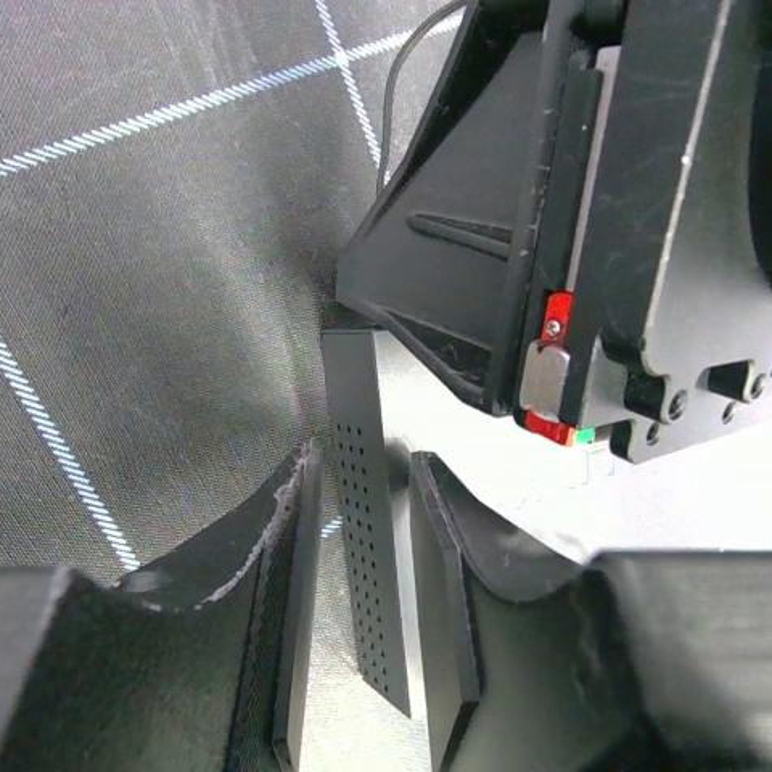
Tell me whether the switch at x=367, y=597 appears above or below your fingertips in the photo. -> below
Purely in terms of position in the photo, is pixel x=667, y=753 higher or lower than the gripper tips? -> lower
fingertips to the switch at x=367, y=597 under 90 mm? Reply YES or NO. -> YES
